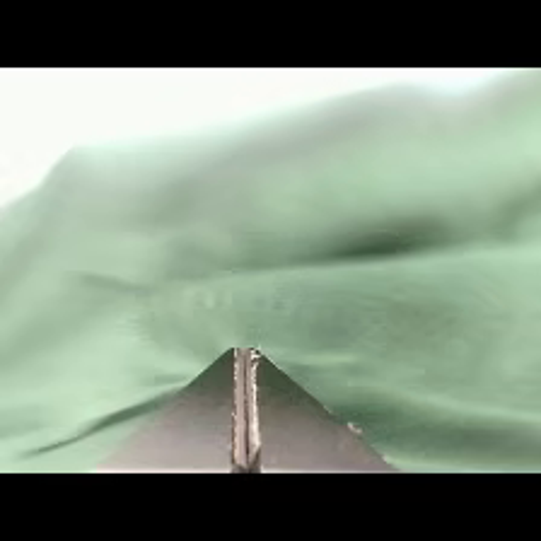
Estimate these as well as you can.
**The spot at pixel 78,85 to the spot at pixel 47,121, how far? [centimeters]**
2

**Give me the depth of the spot at pixel 32,107. [centimeters]**
21

**is the spot at pixel 47,121 closer than 40 centimetres to the camera
Write 1 for yes and 0 for no.**
1

**What's the depth of the spot at pixel 78,85 in this frame? [centimeters]**
21

